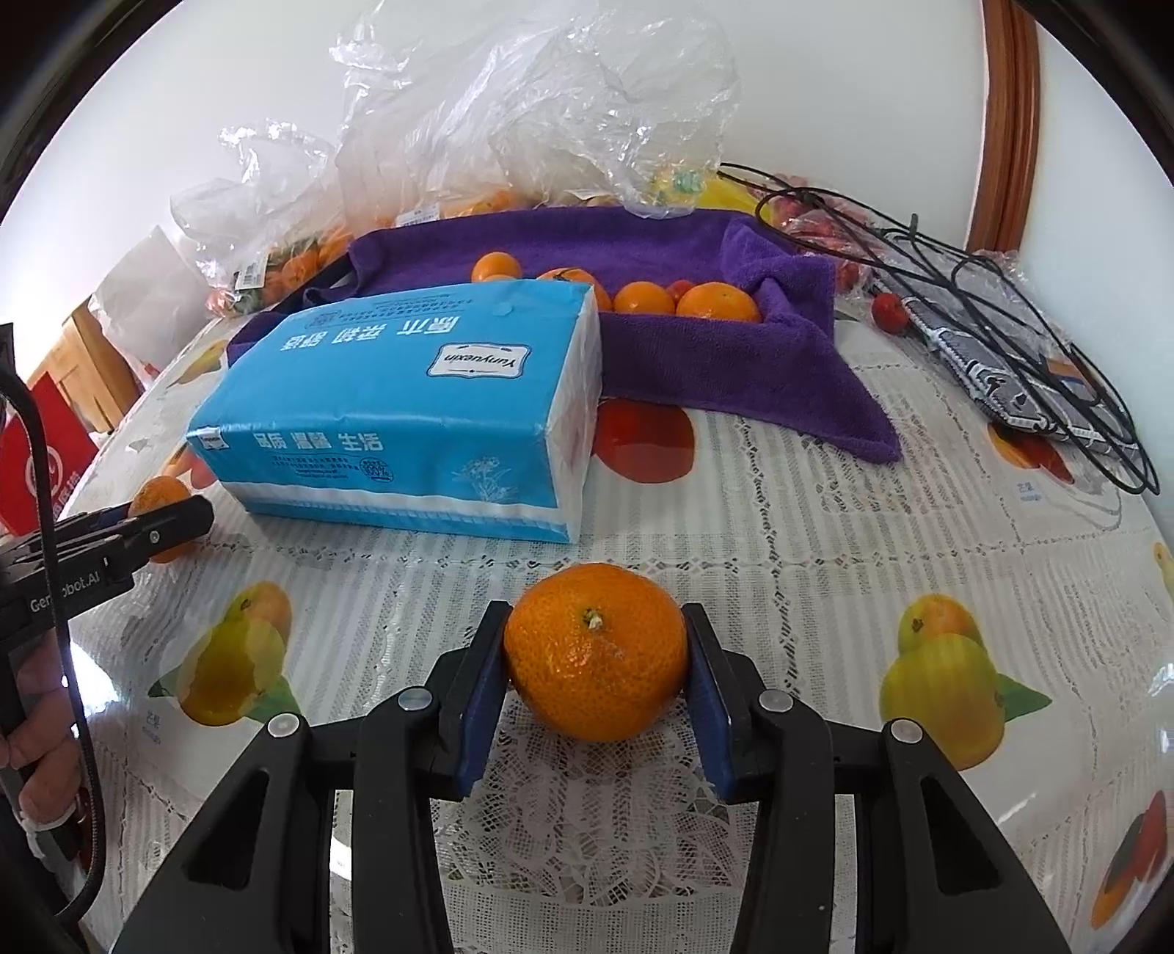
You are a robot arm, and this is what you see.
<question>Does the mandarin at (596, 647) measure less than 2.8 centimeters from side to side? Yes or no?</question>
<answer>No.</answer>
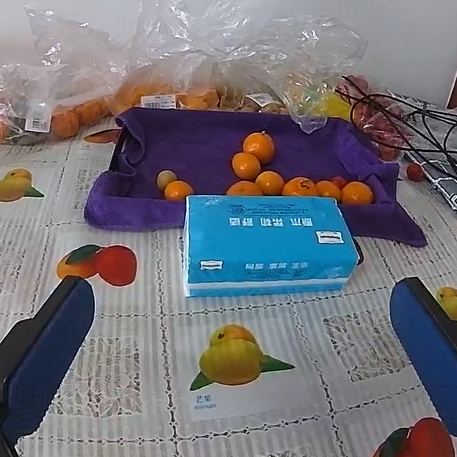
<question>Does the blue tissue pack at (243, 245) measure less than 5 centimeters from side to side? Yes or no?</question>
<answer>No.</answer>
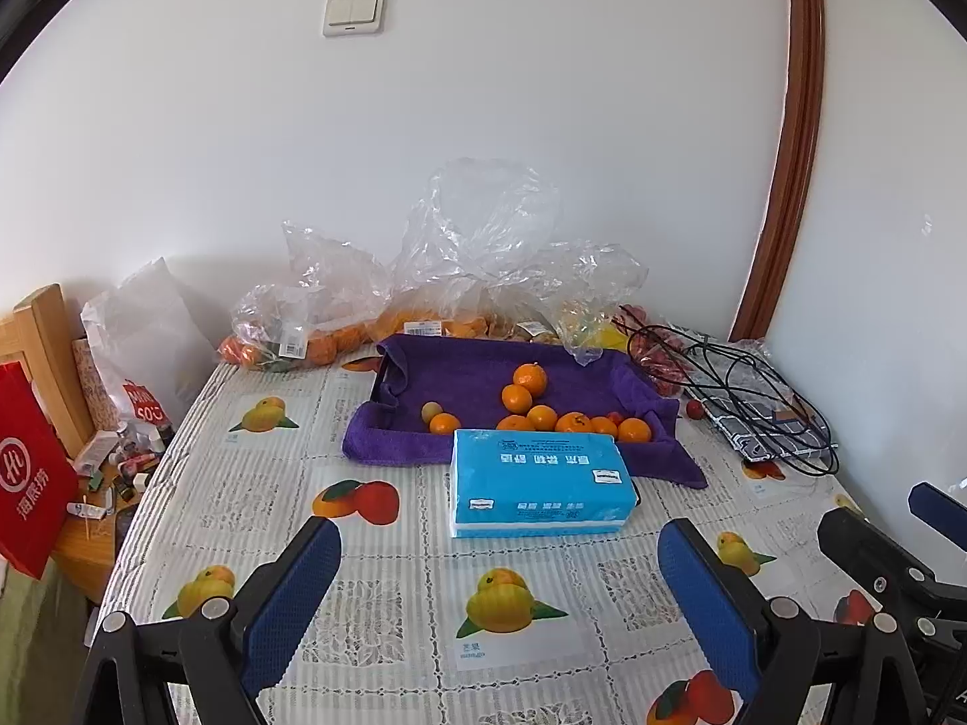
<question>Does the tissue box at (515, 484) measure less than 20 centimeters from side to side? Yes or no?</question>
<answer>Yes.</answer>
